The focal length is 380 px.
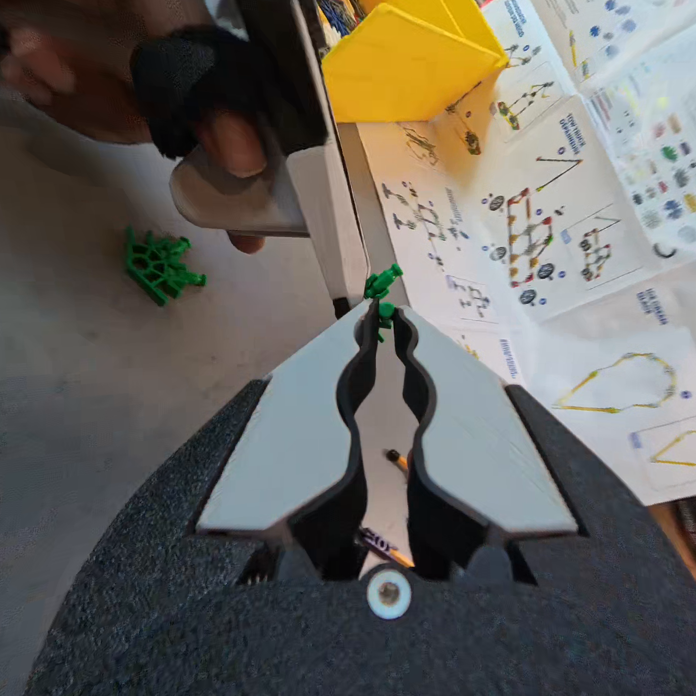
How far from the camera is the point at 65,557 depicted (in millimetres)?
130

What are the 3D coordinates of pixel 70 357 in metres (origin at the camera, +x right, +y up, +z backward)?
(-0.098, -0.003, -0.152)

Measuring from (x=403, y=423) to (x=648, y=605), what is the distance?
194mm

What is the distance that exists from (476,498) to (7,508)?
5.46 inches

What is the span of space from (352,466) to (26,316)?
0.139 meters

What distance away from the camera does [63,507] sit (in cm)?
13.5

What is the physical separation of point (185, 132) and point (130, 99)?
38mm

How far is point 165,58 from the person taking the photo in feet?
0.366

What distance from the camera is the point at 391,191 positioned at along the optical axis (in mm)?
343

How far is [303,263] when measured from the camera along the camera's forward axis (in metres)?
0.243

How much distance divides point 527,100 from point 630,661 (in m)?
0.471

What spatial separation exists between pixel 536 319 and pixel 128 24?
0.368m

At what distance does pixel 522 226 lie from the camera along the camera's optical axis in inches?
15.26

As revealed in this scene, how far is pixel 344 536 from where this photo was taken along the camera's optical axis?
7.7cm

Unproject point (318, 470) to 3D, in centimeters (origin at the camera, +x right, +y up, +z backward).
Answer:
(-0.5, -2.3, -7.5)

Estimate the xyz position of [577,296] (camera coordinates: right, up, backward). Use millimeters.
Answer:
(227, 50, -350)

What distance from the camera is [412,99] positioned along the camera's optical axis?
364 mm

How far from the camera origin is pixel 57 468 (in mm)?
138
